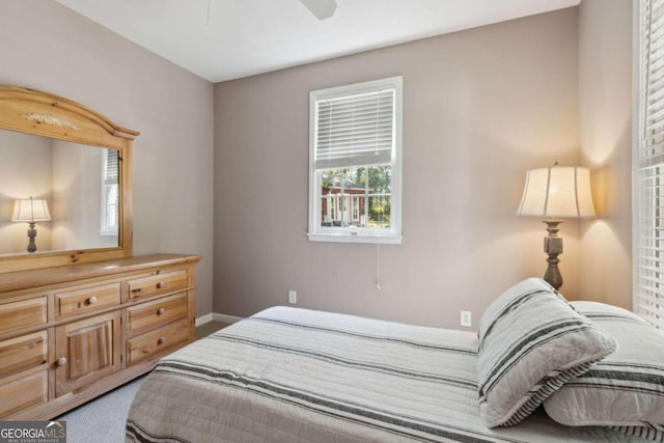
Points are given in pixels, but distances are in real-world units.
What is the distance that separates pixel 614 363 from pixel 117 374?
8.80ft

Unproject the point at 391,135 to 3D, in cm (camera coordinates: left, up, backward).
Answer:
(-54, 78, -292)

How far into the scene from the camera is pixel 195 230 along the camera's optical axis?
11.5ft

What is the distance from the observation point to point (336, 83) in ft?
10.2

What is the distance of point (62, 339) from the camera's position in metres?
1.90

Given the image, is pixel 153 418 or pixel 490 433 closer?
pixel 490 433

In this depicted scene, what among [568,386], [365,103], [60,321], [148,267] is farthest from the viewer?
[365,103]

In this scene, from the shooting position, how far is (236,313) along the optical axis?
360 centimetres

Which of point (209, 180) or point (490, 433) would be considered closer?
point (490, 433)

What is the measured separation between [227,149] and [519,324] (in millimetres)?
3303

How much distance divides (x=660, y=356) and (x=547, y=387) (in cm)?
33

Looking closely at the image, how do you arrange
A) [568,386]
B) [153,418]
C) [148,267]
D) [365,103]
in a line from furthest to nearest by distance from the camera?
[365,103] → [148,267] → [153,418] → [568,386]

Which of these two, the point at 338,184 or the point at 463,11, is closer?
the point at 463,11

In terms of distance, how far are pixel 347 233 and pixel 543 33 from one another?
222 cm

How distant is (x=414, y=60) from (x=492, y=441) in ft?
9.19

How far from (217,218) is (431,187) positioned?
237 cm

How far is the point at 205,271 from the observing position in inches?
144

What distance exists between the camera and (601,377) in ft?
2.92

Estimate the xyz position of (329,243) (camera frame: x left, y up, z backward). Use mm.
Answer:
(25, -212, -3152)

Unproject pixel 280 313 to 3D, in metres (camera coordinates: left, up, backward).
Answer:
(0.30, -0.55, -1.92)

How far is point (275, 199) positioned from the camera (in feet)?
11.1

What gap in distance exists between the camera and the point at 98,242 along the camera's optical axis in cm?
252

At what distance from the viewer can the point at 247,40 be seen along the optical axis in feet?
9.20
